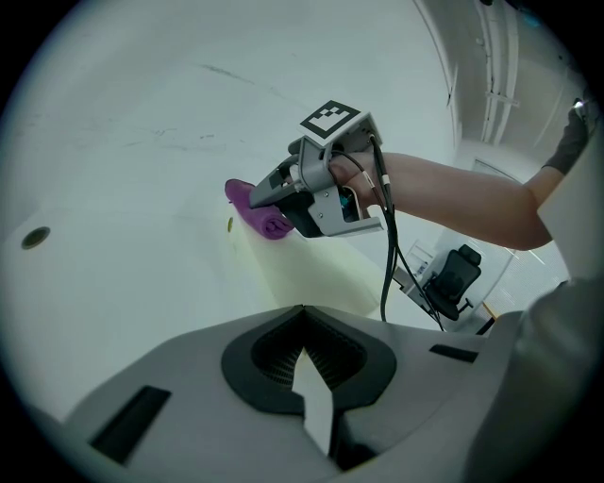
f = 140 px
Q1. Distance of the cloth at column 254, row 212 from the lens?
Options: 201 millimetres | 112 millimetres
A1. 201 millimetres

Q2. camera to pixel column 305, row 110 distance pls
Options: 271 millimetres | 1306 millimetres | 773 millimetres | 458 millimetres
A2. 271 millimetres

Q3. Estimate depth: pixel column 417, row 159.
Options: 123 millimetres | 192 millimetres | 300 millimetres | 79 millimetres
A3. 123 millimetres

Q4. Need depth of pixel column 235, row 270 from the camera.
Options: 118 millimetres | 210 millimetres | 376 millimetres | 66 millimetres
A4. 210 millimetres

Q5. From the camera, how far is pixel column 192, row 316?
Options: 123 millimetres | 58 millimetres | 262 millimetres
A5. 123 millimetres

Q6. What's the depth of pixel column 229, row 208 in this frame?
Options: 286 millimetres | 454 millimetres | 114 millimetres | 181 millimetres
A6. 286 millimetres

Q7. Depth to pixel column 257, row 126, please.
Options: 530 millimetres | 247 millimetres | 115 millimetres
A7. 247 millimetres

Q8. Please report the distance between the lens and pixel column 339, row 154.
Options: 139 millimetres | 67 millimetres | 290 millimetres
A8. 139 millimetres

